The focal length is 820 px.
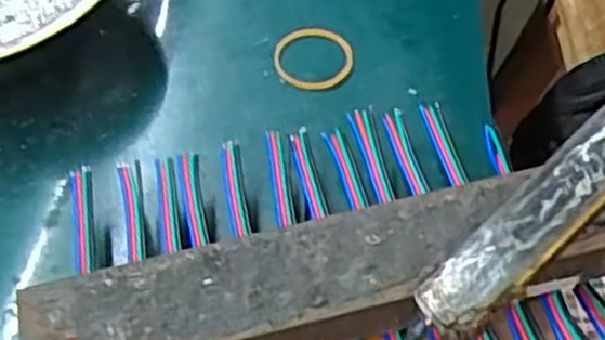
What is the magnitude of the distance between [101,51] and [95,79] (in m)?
0.015

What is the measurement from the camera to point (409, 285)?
0.729 feet

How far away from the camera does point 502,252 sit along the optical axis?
0.177 meters

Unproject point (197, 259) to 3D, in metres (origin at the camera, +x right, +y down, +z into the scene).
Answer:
(-0.029, 0.025, 0.228)

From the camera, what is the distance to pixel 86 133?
30.5 cm

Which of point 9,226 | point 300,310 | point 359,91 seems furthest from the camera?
point 359,91

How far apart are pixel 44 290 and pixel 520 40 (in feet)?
2.047

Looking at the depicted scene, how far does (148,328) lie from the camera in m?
0.215

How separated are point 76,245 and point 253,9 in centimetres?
13.0

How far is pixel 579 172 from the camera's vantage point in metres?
0.171

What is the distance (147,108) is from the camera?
314 millimetres

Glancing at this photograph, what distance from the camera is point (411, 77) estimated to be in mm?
320

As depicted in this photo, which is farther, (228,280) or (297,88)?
(297,88)

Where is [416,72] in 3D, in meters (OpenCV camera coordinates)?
(0.045, -0.038, 0.322)

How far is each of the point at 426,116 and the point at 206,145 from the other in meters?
0.080

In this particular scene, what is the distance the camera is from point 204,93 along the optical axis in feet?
1.041

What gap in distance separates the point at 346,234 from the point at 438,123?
0.075 metres

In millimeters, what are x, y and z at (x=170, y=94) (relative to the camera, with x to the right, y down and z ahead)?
(-52, -29, 316)

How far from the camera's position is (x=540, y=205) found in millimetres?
174

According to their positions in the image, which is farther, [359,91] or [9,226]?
[359,91]

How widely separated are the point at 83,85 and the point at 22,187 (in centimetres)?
5.2

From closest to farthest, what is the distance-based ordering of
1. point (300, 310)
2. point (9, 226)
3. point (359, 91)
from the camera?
1. point (300, 310)
2. point (9, 226)
3. point (359, 91)
